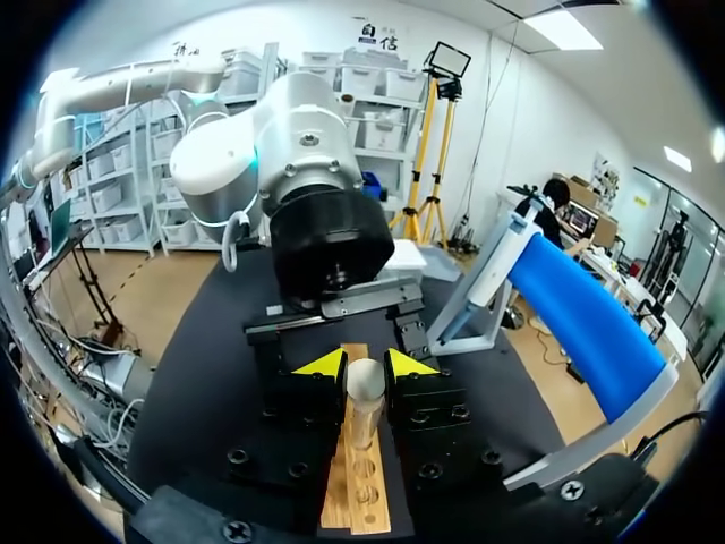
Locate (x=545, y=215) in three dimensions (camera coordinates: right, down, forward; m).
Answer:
(1.127, -0.310, 1.183)

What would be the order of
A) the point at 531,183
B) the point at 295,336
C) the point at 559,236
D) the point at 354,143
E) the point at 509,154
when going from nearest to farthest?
the point at 295,336 < the point at 559,236 < the point at 354,143 < the point at 509,154 < the point at 531,183

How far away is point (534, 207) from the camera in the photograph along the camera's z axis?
0.22 metres

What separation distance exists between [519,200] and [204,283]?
2.31 meters

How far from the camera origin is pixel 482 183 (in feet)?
7.67

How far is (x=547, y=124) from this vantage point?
6.414 ft

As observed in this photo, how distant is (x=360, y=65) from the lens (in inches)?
62.79

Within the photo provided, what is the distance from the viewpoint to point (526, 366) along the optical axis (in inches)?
48.61

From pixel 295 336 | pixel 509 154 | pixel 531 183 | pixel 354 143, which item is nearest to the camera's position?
pixel 295 336

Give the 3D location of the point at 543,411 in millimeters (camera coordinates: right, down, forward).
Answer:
(311, 260, 275)

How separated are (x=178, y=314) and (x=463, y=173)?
9.382 feet

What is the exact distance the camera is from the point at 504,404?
30.4 cm

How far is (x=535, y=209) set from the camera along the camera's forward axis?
218 millimetres

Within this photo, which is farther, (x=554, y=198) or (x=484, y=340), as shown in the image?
(x=554, y=198)

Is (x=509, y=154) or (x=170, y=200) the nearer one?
(x=170, y=200)

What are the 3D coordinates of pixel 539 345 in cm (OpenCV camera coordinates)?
(131.0, 60.8, 139.4)

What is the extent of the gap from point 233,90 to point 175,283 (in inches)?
62.76

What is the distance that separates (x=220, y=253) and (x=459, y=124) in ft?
8.71

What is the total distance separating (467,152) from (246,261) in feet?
7.75

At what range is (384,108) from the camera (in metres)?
1.63

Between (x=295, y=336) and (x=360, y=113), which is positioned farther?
(x=360, y=113)

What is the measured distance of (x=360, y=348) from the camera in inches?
11.77

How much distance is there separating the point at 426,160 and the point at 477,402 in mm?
2230
